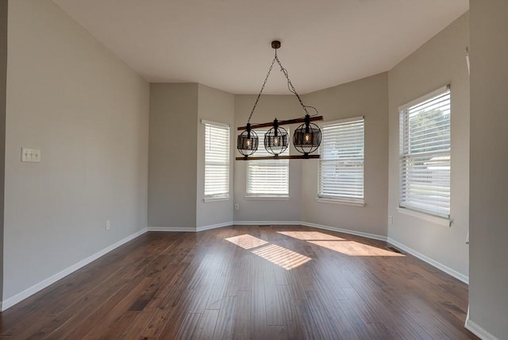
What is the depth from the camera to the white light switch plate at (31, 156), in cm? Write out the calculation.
Edges: (21, 155), (40, 155)
Real size parallel to the image plane ≈ 17.4 cm
Size in pixels = 40 - 21 = 19 px
Focal length ≈ 260 px
Distance = focal length * real size / size in pixels = 260 * 17.4 / 19 = 238.1 cm
